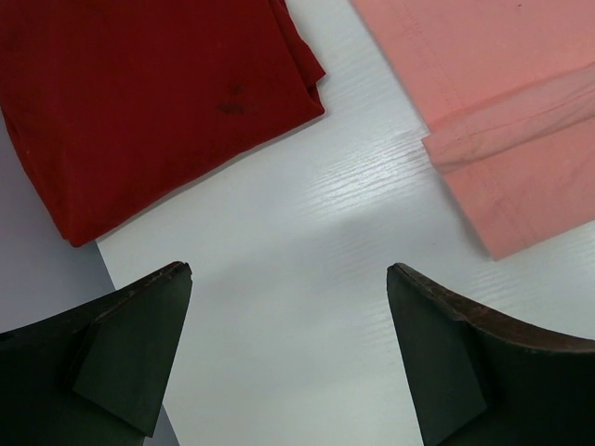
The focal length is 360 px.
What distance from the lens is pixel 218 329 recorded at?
307mm

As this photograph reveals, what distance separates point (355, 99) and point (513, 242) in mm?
135

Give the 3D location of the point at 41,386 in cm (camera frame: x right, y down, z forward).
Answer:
(-4.8, 3.0, 6.7)

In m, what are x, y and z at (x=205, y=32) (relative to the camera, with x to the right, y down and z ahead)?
(-0.062, -0.128, 0.237)

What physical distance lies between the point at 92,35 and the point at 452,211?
0.978ft

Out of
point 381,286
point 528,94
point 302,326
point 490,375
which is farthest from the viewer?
point 302,326

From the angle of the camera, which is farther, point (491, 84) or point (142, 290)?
point (491, 84)

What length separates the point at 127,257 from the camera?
331 mm

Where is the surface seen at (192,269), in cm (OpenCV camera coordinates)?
(-9.1, 3.5, 30.7)

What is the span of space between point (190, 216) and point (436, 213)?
0.19 meters

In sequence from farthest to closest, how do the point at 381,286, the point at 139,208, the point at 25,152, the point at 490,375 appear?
the point at 25,152 > the point at 139,208 > the point at 381,286 > the point at 490,375

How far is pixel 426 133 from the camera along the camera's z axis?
0.23m

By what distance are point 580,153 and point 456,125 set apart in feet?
0.23

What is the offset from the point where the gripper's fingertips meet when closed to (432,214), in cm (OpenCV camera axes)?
(9.2, -2.5, 8.6)

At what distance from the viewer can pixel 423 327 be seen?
0.347ft

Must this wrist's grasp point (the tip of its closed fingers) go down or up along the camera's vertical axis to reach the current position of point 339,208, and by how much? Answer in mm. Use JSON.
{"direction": "up", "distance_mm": 30}

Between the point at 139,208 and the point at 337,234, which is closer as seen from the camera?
the point at 337,234

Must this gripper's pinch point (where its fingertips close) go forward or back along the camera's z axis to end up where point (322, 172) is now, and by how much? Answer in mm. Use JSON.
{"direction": "forward", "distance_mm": 108}

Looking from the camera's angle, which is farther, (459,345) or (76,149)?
(76,149)

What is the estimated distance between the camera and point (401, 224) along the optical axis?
0.24 metres

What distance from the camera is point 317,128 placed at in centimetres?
25.5

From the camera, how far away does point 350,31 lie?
9.39 inches

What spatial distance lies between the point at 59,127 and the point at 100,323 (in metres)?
0.29

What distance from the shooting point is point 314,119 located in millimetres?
255

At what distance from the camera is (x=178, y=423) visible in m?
0.34

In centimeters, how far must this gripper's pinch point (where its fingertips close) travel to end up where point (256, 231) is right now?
13.6

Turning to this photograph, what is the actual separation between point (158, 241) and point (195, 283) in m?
0.05
